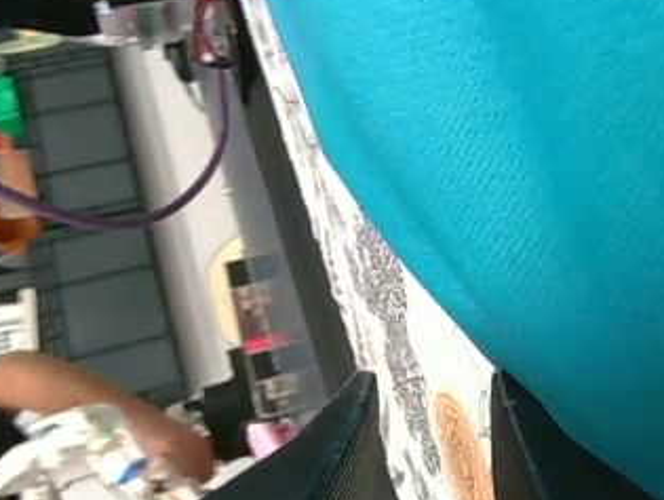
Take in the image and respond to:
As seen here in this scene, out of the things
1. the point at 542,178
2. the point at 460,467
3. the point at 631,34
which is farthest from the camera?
the point at 460,467

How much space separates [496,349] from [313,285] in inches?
10.68

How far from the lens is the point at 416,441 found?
0.254 metres

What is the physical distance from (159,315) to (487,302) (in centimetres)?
273.1

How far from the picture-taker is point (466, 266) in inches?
5.04

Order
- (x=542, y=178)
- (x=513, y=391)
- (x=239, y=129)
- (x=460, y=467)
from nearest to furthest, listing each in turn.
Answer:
1. (x=542, y=178)
2. (x=513, y=391)
3. (x=460, y=467)
4. (x=239, y=129)

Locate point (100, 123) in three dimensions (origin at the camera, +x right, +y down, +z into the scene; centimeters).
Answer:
(-75.0, -41.2, 285.2)

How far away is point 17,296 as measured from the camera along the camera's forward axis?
9.185 feet

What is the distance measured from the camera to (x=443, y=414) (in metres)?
0.213

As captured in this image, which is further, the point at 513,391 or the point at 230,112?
the point at 230,112

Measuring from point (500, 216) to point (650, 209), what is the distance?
2.9 cm

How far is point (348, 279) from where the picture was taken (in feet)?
0.985

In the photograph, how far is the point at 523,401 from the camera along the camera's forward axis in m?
0.121

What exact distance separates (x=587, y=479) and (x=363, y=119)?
0.073m

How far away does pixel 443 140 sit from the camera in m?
0.122

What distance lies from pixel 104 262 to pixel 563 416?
2.840m

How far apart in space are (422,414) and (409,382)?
0.011 meters

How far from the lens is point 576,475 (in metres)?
0.091

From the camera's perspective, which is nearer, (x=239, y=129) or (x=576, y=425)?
(x=576, y=425)

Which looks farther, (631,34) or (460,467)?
(460,467)

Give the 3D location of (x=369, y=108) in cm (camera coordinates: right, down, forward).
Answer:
(0.6, -2.3, 13.6)

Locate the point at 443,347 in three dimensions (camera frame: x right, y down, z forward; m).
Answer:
(0.027, 0.023, 0.197)

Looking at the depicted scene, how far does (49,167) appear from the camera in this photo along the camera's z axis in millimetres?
2776
